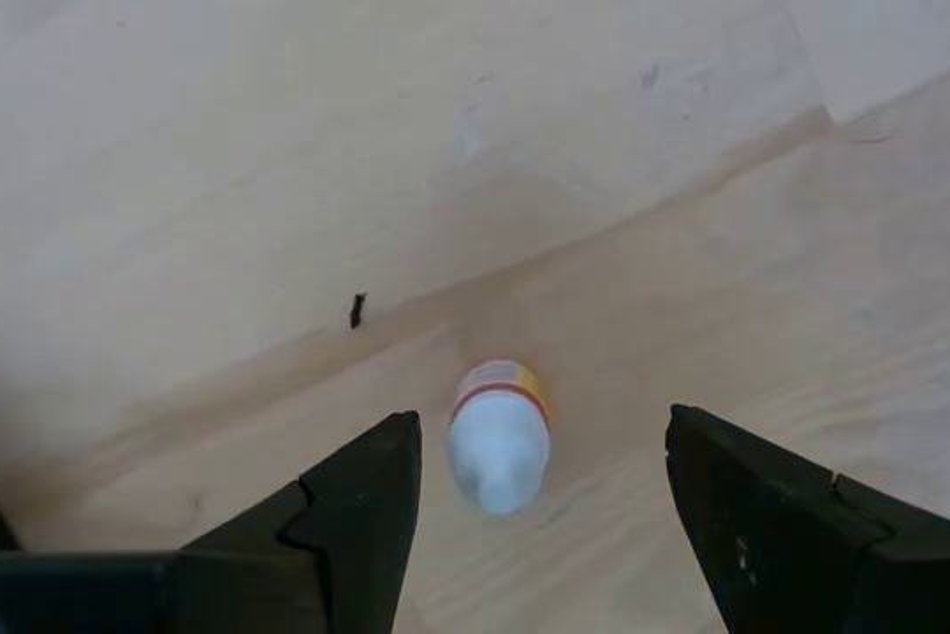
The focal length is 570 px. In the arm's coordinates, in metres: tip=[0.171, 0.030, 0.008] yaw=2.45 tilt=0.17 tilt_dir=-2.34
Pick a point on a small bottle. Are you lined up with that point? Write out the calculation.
Small bottle: pixel (500, 420)
Spot straight below the gripper: (539, 422)
Gap right in the picture ~ -0.008 m
Gap up in the picture ~ 0.005 m
Picture right, in the arm's axes = (cos(yaw), sin(yaw)) = (cos(2.45), sin(2.45)) = (-0.770, 0.638)
Picture up, in the arm's axes = (-sin(yaw), cos(yaw)) = (-0.638, -0.770)
Move = gap right * picture right + gap up * picture up = -0.008 * (-0.770, 0.638) + 0.005 * (-0.638, -0.770) = (0.003, -0.009) m
Target = tip + move = (0.171, 0.030) + (0.003, -0.009) = (0.174, 0.021) m
Length of the move = sqrt(0.003**2 + (-0.009)**2) = 0.009 m
Lined up (within 0.02 m)? 0.009 < 0.02, so yes
